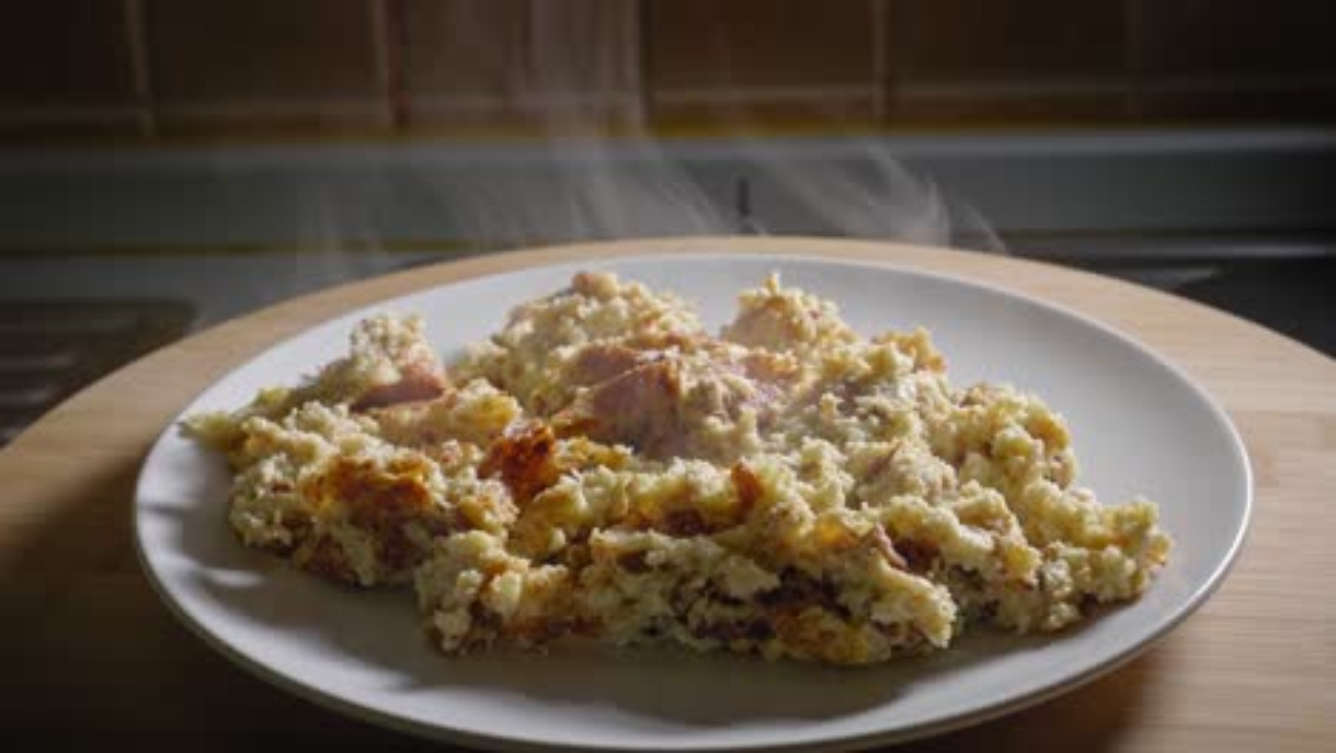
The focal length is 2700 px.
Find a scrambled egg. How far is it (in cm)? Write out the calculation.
Location: (683, 480)
Opposite edges: (186, 429), (1154, 523)
Apparent span = sqrt((1154 - 186)^2 + (523 - 429)^2) = 973 px
Actual span ≈ 22.5 cm
Depth = focal length * actual span / apparent span = 2700 * 22.5 / 973 = 62.4 cm
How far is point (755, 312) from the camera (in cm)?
73.1
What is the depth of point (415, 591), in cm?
62.3
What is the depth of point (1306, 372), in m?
0.755
